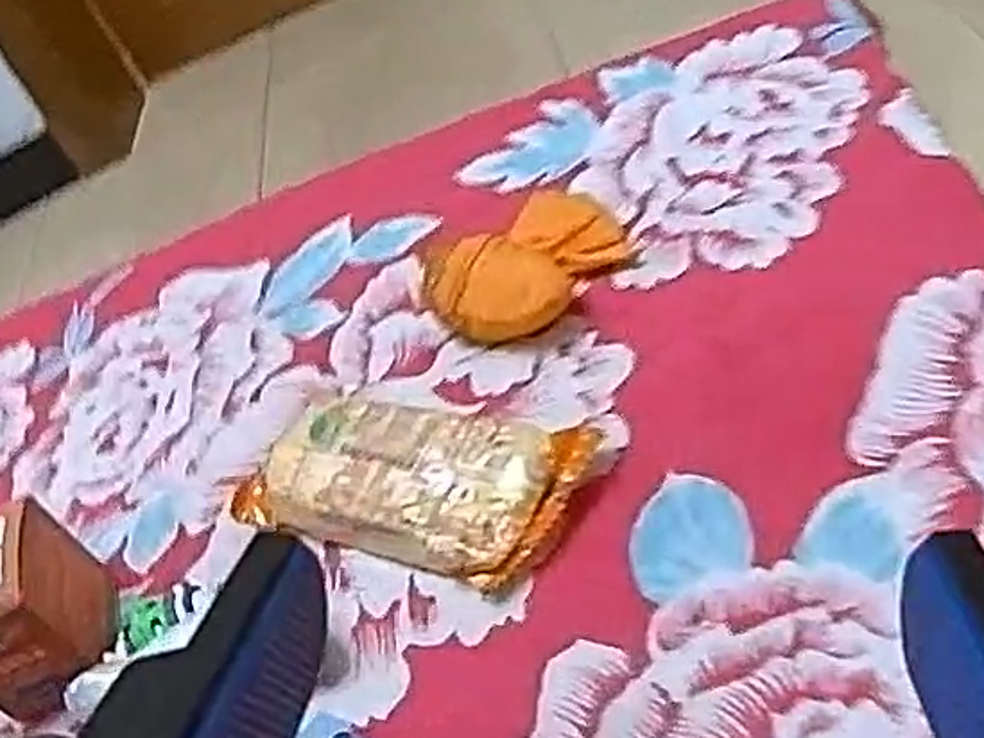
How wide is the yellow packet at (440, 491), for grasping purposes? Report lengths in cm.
4.3 cm.
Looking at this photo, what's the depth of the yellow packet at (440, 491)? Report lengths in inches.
11.3 in.
